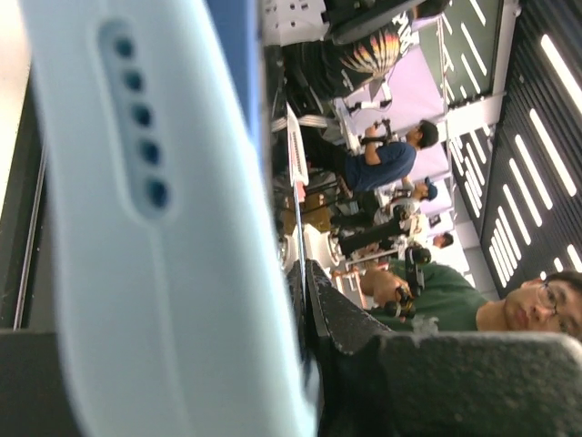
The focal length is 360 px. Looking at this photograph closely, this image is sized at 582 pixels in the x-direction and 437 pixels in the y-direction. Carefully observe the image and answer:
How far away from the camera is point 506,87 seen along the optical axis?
4187 millimetres

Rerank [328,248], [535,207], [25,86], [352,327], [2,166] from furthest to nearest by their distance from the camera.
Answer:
[535,207]
[328,248]
[25,86]
[2,166]
[352,327]

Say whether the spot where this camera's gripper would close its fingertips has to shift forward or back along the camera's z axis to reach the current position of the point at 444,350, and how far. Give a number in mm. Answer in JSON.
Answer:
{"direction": "back", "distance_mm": 117}

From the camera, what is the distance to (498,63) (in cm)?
403.8

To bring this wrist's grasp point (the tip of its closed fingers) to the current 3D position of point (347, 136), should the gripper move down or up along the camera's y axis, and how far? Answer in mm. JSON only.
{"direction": "up", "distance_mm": 773}

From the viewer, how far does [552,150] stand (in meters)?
3.657

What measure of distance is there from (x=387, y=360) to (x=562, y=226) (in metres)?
4.638

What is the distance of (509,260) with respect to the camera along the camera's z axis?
14.721ft

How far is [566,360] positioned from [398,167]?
2.891 metres

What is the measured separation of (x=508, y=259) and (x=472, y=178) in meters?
1.110

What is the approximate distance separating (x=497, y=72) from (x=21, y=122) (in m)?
4.852

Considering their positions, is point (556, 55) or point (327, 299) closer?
point (327, 299)

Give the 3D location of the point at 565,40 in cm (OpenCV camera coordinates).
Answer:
(247.6, -167.1, 321.8)

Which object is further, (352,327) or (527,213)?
(527,213)

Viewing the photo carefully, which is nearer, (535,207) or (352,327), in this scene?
(352,327)

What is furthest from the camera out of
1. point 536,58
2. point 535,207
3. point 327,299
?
point 535,207

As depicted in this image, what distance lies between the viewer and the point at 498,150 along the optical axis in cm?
438.9

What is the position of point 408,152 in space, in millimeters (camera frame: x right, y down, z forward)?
(888, -551, 2735)

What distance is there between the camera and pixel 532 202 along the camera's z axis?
4042 millimetres

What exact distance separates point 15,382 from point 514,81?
16.402ft

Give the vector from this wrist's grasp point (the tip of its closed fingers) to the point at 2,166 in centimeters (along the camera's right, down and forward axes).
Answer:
(-29.3, -7.6, 20.8)

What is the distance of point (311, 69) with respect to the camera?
6.168ft

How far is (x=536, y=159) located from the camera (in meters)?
3.902

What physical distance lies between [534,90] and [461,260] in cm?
213.6

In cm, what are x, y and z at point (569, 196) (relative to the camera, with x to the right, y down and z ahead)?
(277.1, -28.2, 353.4)

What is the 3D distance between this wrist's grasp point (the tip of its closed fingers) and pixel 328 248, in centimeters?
96.4

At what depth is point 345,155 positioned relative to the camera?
3.075 meters
